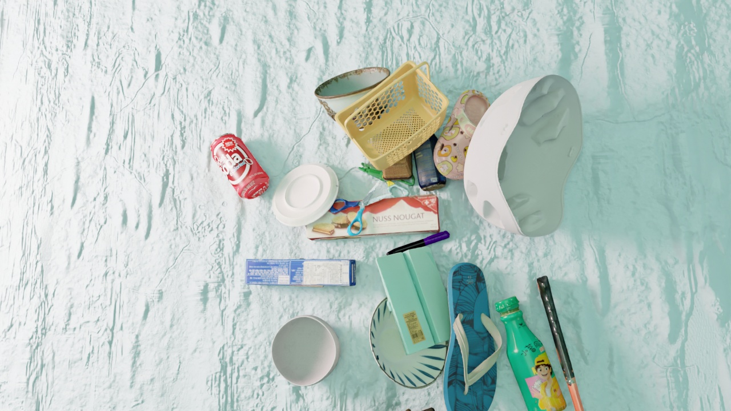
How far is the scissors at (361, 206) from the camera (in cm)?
105.4
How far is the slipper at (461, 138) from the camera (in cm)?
102.7
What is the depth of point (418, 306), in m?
0.975
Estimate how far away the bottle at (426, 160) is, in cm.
106.6
